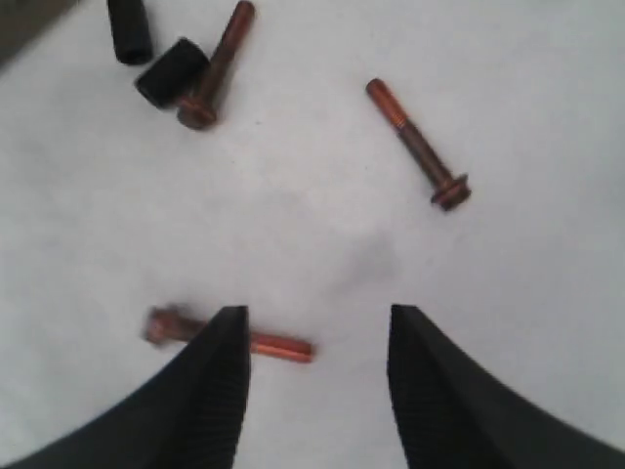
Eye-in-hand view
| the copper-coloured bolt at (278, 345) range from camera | 8.4 inches |
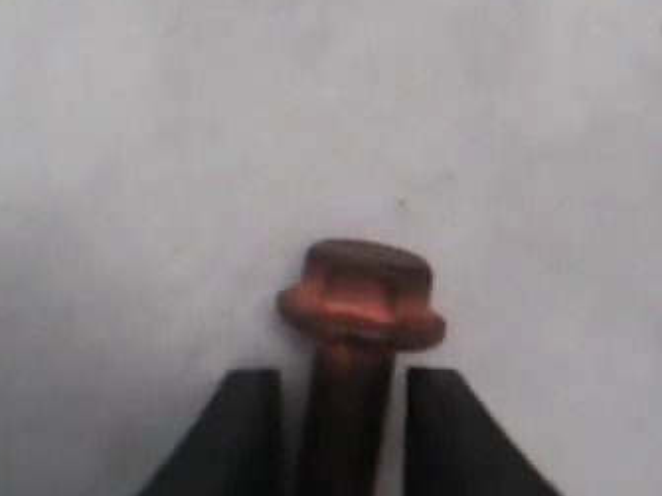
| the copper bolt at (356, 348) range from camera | 4.6 inches |
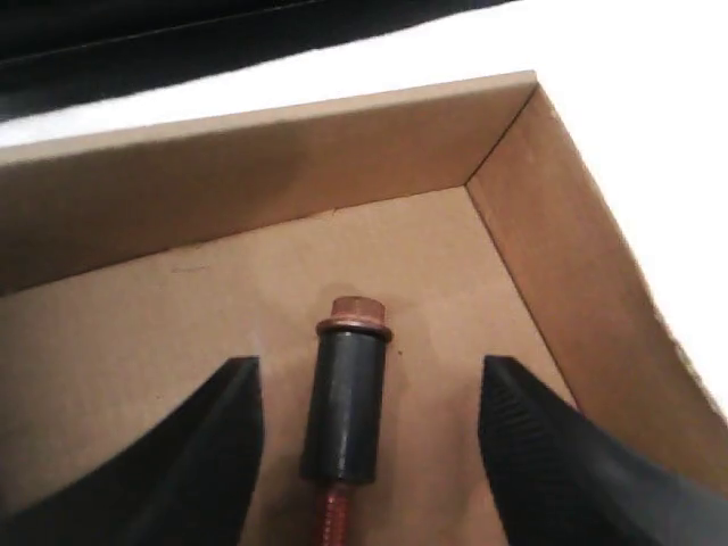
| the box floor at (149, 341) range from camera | 6.2 inches |
